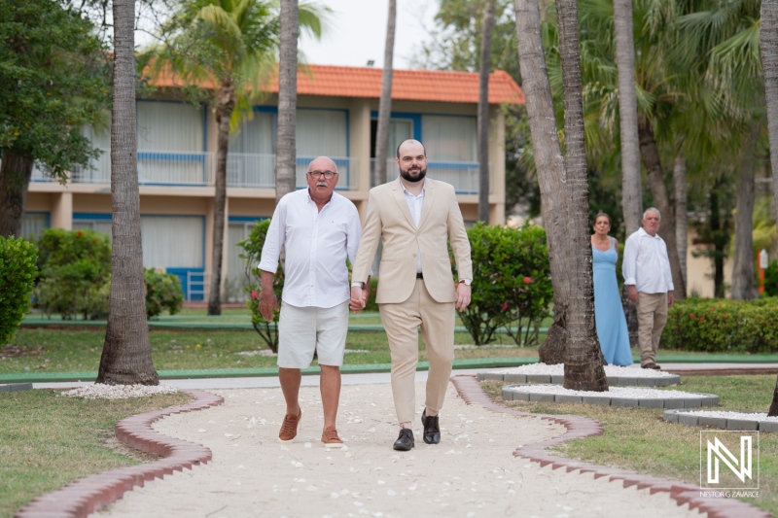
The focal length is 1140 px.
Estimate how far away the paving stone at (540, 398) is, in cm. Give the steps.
Endpoints: (529, 397), (554, 397)
Physical span: about 23.1 cm
Span in pixels = 554 - 529 = 25 px
Depth = focal length * physical span / span in pixels = 1140 * 23.1 / 25 = 1053.4 cm
